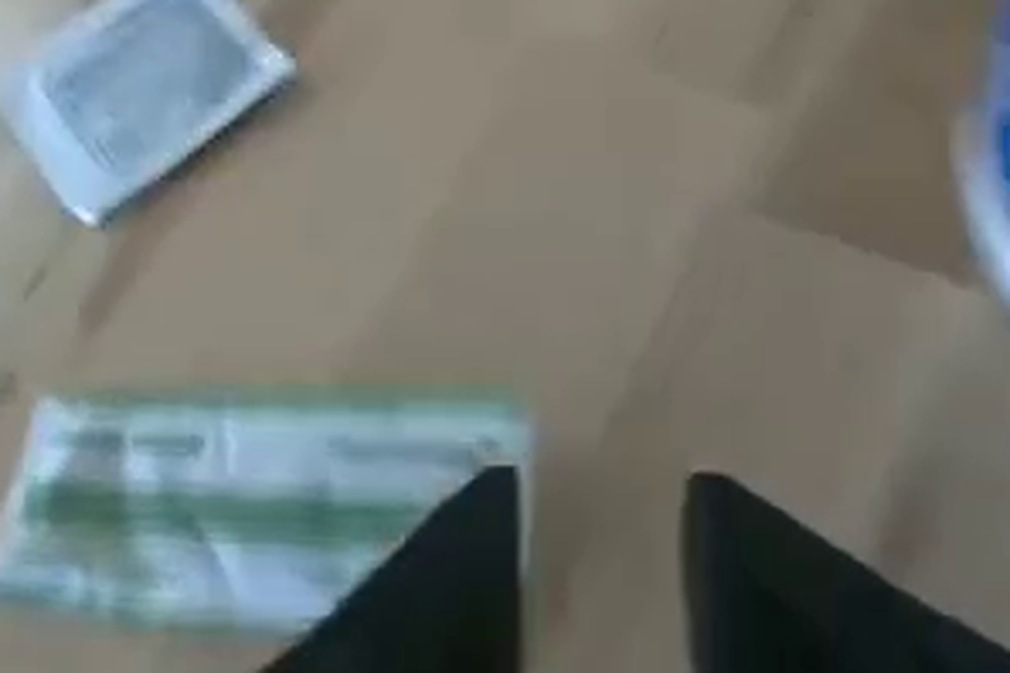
Operator: When the narrow green-white strip packet located at (209, 511) is dragged toward the photo's centre, which side of it leads, right or left?
A) right B) left
Robot: A) right
Operator: If paint floods the photo upward from the bottom, does the narrow green-white strip packet located at (209, 511) stay clear of it longer than the square packet located at (161, 62)?
A) yes B) no
Robot: B) no
